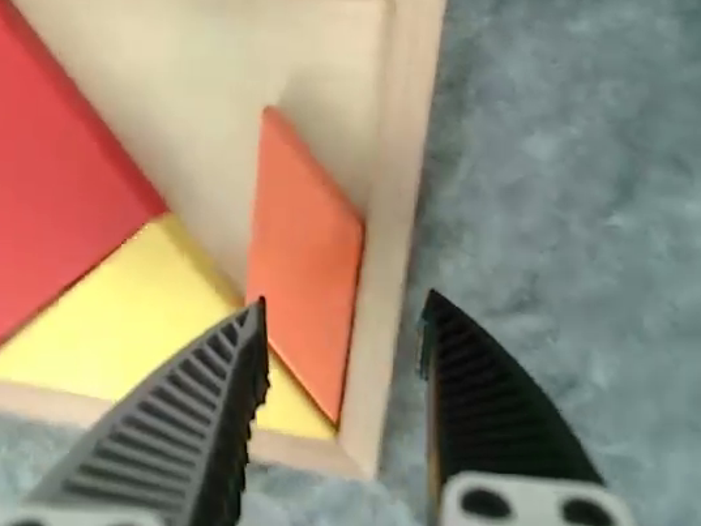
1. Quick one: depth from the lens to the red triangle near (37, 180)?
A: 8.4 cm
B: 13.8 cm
B
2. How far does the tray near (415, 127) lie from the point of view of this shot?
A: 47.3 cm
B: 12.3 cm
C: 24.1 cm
B
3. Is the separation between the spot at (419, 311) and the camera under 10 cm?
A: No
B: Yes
A
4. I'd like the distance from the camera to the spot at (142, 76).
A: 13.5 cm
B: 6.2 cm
A
